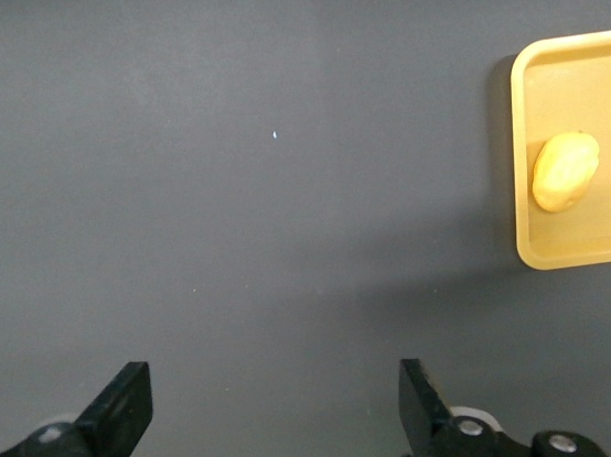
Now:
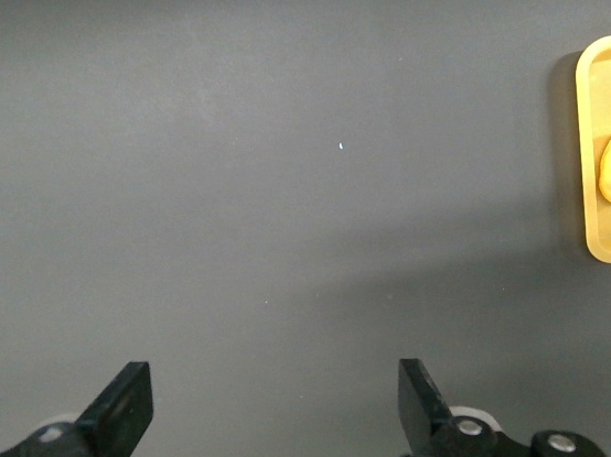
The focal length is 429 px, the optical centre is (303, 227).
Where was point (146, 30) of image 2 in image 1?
[78, 2]
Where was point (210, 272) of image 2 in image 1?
[137, 256]
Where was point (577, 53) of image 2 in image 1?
[514, 55]
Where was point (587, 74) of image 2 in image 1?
[522, 77]
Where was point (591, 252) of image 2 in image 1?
[522, 258]
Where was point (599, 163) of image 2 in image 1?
[532, 169]
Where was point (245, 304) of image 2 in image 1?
[172, 290]
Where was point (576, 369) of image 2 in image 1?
[504, 374]
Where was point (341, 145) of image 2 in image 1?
[275, 135]
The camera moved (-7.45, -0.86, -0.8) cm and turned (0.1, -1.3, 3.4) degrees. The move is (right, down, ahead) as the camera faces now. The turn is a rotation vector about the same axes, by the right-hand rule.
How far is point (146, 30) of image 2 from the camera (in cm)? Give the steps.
In image 1: (78, 2)
Lens distortion: small
Without the rotation = (78, 2) rotated by (-0.1, 1.3, -3.4) degrees = (78, 19)
Shift in x = 78 - 146 = -68 px
Pixels from centre = 78 - 303 = -225 px
Depth = (focal length * move right - pixels from centre * move ahead) / shift = (429 * (-7.45) - (-225) * (-0.8)) / (-68) = (-3196.05 - 180) / (-68) = -3376.05 / (-68) = 49.6 cm
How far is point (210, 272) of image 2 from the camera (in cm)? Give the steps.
In image 1: (137, 256)
Lens distortion: small
Without the rotation = (137, 256) rotated by (-0.1, 1.3, -3.4) degrees = (150, 266)
Shift in x = 150 - 210 = -60 px
Pixels from centre = 150 - 303 = -153 px
Depth = (focal length * move right - pixels from centre * move ahead) / shift = (429 * (-7.45) - (-153) * (-0.8)) / (-60) = (-3196.05 - 122.4) / (-60) = -3318.45 / (-60) = 55.3 cm
